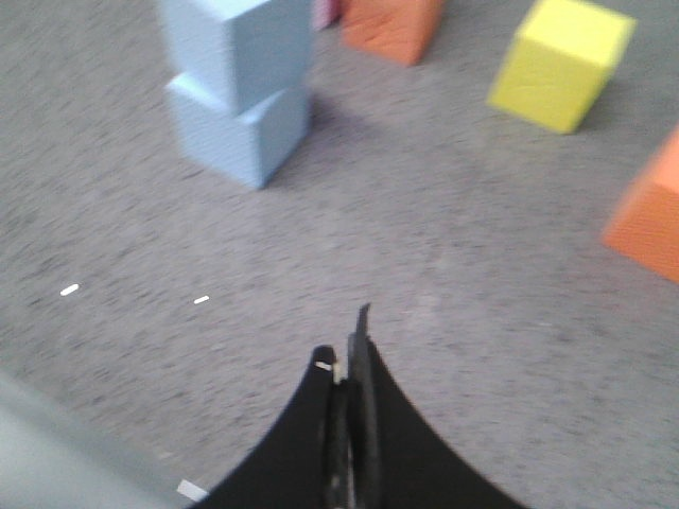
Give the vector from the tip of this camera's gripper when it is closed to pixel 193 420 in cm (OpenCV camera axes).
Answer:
(-7.3, 5.6, 14.3)

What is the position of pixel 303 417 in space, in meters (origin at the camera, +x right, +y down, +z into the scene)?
(-0.005, 0.028, 0.084)

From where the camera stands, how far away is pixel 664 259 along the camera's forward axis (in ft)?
1.019

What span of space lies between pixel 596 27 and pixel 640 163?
100 mm

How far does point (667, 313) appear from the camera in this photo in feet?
1.011

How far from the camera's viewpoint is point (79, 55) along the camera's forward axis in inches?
15.81

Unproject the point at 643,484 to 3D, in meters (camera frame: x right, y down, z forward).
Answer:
(0.149, 0.117, 0.255)

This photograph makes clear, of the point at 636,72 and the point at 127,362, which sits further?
the point at 636,72

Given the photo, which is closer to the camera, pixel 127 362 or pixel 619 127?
pixel 127 362

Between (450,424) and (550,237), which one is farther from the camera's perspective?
(550,237)

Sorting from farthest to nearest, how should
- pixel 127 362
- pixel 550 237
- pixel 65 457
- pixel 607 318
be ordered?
pixel 550 237 > pixel 607 318 > pixel 127 362 > pixel 65 457

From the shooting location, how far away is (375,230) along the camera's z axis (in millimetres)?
329

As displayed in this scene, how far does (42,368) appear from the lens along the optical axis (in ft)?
0.886

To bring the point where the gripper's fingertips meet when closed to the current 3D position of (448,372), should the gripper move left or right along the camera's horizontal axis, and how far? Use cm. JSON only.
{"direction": "right", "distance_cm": 5.7}

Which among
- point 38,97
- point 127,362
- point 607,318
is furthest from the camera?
point 38,97

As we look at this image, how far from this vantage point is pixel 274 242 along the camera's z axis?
1.051ft

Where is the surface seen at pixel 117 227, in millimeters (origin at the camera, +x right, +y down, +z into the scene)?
(-133, -9, 320)

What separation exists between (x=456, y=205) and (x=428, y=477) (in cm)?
29.0

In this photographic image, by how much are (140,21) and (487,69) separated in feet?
0.927

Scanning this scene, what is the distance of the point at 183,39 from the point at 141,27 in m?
0.176

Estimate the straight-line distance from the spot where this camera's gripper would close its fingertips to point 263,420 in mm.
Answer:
161

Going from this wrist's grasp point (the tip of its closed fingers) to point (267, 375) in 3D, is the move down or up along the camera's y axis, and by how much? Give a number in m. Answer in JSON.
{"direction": "down", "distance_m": 0.038}

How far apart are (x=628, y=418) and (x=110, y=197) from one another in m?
0.322

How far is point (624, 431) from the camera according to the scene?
0.882ft

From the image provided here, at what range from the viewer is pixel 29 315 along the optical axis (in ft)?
0.938

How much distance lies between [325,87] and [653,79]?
265 millimetres

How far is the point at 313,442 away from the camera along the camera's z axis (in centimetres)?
7.6
